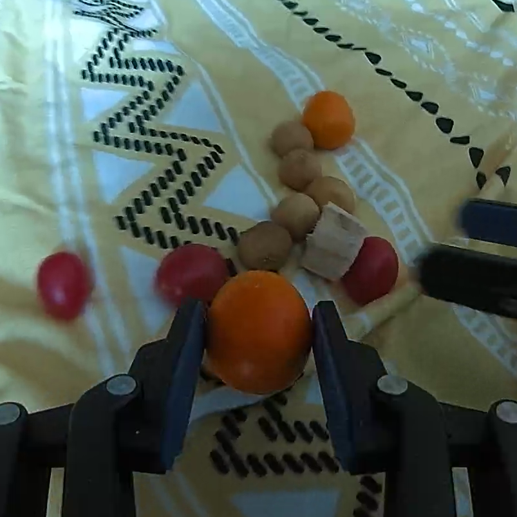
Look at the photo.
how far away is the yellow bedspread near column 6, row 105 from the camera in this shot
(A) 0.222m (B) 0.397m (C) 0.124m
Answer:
A
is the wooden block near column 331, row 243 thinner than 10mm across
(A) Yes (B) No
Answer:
B
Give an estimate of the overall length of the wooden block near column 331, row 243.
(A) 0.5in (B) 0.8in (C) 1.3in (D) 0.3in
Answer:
C
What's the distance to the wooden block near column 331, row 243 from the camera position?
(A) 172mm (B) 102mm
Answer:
A
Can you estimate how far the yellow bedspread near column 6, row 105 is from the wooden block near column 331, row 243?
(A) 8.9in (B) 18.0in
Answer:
A
